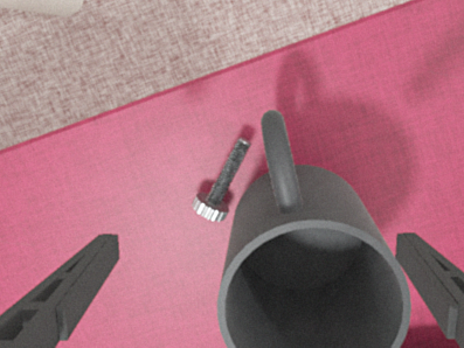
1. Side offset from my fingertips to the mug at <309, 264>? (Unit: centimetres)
Something like 2.8cm right.
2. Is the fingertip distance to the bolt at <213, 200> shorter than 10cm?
Yes
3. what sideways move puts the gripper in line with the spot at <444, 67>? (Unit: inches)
Should be 3.7in right.
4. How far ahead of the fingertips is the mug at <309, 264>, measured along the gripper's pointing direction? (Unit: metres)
The mug at <309, 264>: 0.084m.
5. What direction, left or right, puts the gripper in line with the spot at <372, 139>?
The answer is right.
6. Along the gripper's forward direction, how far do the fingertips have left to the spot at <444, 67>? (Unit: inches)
I'd say 3.4in.
